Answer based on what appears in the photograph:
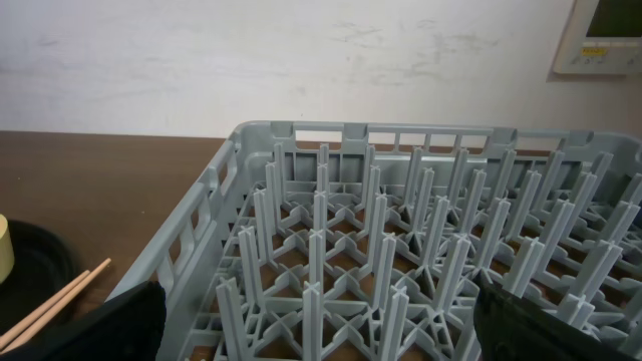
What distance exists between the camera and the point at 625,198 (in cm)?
40.1

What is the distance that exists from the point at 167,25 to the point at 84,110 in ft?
0.834

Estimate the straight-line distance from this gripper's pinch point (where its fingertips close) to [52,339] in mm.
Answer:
61

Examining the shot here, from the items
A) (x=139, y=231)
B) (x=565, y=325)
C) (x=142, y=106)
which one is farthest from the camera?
(x=142, y=106)

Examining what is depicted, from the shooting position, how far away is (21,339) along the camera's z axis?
0.244 meters

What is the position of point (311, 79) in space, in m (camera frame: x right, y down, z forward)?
(-0.012, -0.177, 0.578)

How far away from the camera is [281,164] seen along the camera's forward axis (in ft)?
1.412

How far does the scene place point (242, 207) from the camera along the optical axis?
1.310ft

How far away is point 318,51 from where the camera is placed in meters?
0.555

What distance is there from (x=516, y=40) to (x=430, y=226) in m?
0.407

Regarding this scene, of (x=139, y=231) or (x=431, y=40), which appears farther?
(x=431, y=40)

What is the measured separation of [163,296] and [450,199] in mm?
372

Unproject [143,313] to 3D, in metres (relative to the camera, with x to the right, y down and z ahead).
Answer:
(-0.045, 0.035, 0.084)

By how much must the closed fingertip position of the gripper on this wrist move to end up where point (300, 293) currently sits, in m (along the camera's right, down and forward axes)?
(-0.016, 0.067, 0.197)

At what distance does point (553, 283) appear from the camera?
1.003 ft

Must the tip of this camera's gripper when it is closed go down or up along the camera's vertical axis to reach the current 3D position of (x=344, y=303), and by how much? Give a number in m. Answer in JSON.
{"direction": "down", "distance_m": 0.072}

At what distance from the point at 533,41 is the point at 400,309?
0.529m

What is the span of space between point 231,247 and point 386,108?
1.274 ft

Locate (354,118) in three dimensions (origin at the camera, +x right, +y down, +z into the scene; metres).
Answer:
(0.068, -0.113, 0.606)

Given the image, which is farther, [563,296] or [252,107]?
[252,107]

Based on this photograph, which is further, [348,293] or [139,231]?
[139,231]

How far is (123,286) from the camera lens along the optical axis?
0.611 feet

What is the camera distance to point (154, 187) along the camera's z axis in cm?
48.0

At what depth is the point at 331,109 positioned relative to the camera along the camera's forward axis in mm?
601

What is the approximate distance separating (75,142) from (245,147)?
16.63 inches

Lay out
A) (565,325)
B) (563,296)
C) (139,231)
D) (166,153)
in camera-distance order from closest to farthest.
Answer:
(565,325), (563,296), (139,231), (166,153)

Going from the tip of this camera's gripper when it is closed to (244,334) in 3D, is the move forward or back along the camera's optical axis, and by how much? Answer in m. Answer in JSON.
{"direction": "forward", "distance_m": 0.129}
